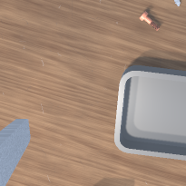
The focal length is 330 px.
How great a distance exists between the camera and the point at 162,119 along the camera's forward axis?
1.424ft

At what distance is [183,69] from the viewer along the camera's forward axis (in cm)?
40.9

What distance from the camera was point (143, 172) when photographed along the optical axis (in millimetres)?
470

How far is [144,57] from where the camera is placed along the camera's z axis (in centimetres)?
41.3

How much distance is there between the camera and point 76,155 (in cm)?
48.1
